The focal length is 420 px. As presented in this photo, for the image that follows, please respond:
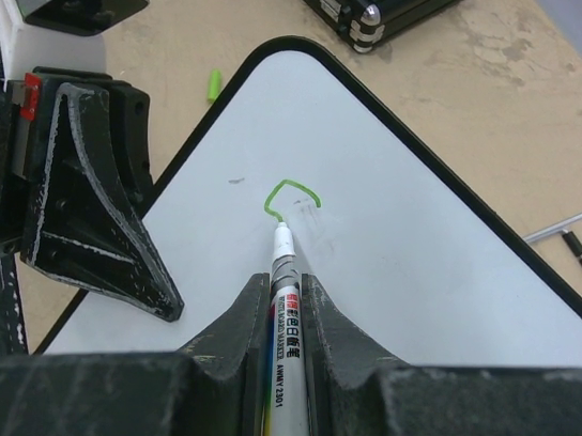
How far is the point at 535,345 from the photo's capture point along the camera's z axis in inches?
6.27

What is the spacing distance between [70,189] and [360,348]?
17.5cm

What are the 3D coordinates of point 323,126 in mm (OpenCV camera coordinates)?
(13, -38, 175)

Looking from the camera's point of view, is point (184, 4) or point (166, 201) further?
point (184, 4)

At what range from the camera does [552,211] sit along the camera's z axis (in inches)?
17.70

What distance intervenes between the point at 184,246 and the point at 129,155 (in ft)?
0.18

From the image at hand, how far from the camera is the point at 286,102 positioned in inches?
7.02

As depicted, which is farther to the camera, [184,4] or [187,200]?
[184,4]

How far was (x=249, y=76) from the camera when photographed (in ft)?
0.59

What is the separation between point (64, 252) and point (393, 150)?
0.17 metres

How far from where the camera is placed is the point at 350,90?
0.556 ft

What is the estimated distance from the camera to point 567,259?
1.402ft

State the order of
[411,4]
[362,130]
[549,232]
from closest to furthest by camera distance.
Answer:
1. [362,130]
2. [549,232]
3. [411,4]

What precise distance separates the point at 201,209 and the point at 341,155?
73mm

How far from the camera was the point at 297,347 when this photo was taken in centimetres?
10.6

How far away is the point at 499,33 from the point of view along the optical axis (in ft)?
1.82

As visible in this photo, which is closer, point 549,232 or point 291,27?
point 549,232

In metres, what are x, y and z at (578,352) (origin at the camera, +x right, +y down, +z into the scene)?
(0.108, 0.050, 0.154)

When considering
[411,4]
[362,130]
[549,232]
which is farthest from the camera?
[411,4]

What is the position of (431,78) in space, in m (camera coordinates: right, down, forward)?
(0.170, -0.169, 0.514)

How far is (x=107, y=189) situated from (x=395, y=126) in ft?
0.45

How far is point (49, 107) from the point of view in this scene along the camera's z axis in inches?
7.31

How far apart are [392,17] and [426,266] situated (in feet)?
1.35
